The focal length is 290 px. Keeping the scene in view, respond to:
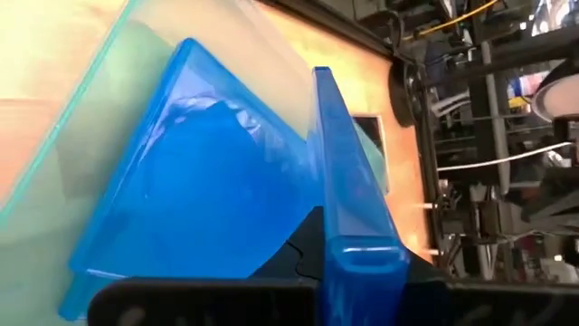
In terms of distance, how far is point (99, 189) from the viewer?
6.06 inches

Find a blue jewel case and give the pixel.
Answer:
(348,181)

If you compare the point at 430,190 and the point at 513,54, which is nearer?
the point at 513,54

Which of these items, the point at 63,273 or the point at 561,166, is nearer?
the point at 63,273

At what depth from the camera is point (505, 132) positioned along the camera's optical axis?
0.888 meters

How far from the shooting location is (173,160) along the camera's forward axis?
0.605ft

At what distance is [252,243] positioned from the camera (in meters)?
0.226

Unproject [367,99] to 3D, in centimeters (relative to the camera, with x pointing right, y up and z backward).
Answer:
(12.3, 10.8, -47.4)

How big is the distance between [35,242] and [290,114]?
220mm

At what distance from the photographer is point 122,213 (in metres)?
0.159

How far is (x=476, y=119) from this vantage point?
2.988 feet

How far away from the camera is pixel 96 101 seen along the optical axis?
0.156m

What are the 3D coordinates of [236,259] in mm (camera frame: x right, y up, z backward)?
(-40, -68, -212)

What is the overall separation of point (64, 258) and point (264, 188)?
139mm

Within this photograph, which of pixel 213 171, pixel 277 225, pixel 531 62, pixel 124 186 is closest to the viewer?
pixel 124 186

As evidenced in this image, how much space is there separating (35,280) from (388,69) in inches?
23.39

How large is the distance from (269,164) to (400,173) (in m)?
0.394

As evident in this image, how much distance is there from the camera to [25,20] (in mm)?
136
